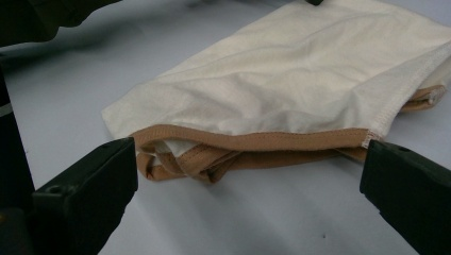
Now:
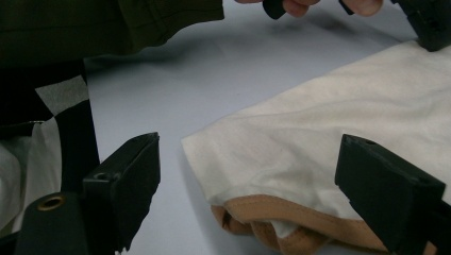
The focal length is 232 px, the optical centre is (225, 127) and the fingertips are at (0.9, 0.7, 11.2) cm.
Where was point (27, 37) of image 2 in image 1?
out of view
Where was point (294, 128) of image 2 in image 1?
[198, 78]
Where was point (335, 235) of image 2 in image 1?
[222, 145]
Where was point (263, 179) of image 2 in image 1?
[166, 120]
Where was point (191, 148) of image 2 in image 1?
[109, 114]
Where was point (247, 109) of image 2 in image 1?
[161, 74]
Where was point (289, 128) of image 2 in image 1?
[194, 79]
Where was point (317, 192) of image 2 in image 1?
[216, 123]
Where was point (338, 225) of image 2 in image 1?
[228, 139]
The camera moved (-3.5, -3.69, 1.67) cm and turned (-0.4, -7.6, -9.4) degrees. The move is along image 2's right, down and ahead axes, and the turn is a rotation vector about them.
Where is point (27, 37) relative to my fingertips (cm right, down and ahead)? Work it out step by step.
In image 1: out of view, so can't triangulate
Estimated depth ≈ 19.5 cm
Right of the camera ≈ -16.8 cm
Down from the camera ≈ -7.6 cm
From the fingertips = (right, down, depth) − fingertips = (-16.8, -7.6, 19.5) − (0.9, 0.7, 11.2) = (-17.7, -8.3, 8.3) cm
Between the fingers? no
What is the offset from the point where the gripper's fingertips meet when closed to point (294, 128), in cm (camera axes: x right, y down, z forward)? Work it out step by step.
In image 1: (198, 78)
Lens distortion: small
With the camera's turn undone = (198, 78) rotated by (0.4, 7.6, 9.4) degrees = (237, 75)
Parallax in x = 237 − 294 = -57 px
Pixels from centre = 237 − 225 = 12 px
Depth = (focal length × move right − pixels from centre × move ahead) ÷ parallax = (232 × (-3.5) − 12 × 1.67) ÷ (-57) = (-812 − 20.04) ÷ (-57) = -832.04 ÷ (-57) = 14.6 cm
Right of the camera = (x − centre x) × depth ÷ focal length = (294 − 225) × 14.6 ÷ 232 = 4.3 cm
Down from the camera = (y − centre y) × depth ÷ focal length = (128 − 127) × 14.6 ÷ 232 = 0.1 cm
From the fingertips = (right, down, depth) − fingertips = (4.3, 0.1, 14.6) − (0.9, 0.7, 11.2) = (3.4, -0.6, 3.4) cm
Between the fingers? no
